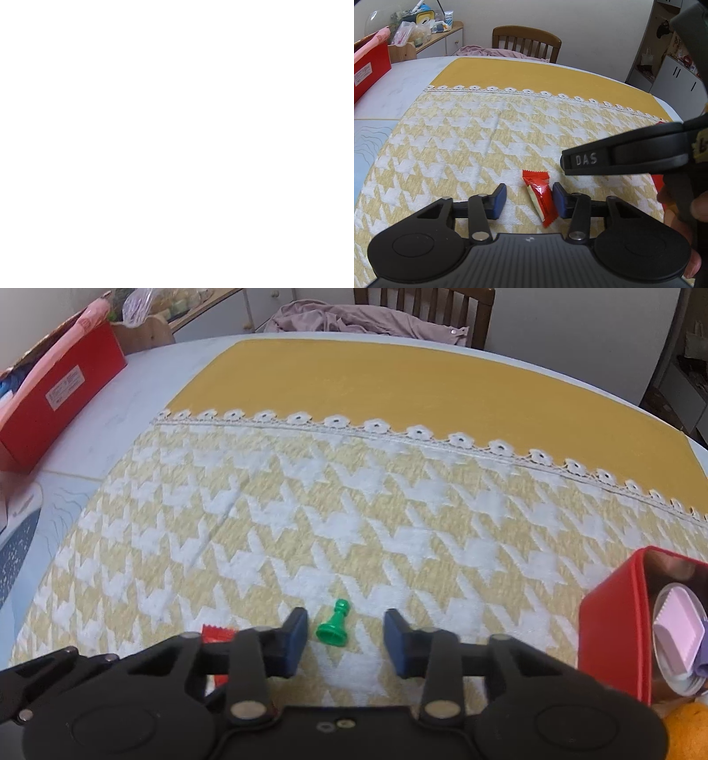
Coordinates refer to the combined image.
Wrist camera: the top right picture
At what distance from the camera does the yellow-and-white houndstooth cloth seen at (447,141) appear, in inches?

8.0 inches or so.

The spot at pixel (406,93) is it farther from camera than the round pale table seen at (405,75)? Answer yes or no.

no

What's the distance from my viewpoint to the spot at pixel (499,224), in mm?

Approximately 148 millimeters.

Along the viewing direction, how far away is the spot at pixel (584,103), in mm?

The depth is 316 millimeters.

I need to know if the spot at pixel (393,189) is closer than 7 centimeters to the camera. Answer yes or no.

no

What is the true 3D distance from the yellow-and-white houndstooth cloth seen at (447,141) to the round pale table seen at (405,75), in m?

About 0.327 meters.

